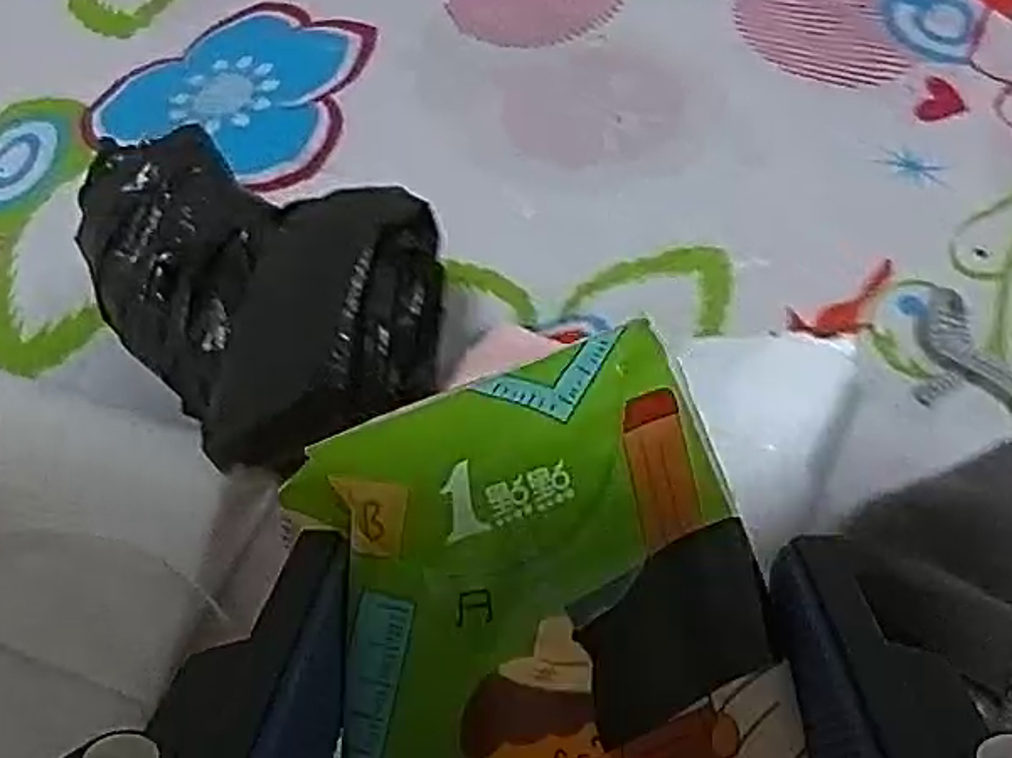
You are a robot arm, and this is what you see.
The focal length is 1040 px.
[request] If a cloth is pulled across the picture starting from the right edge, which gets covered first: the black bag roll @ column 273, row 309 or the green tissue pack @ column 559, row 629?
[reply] the green tissue pack
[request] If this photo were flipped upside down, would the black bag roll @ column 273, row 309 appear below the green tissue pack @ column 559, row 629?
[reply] yes
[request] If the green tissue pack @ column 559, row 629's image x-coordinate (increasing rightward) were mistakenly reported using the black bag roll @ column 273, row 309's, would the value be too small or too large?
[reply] too small
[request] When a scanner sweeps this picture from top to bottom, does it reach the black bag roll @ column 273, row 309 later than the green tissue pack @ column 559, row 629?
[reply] no
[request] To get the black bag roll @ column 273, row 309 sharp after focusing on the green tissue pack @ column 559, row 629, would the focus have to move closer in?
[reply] no
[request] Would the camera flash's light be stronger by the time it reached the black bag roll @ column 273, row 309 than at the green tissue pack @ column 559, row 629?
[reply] no
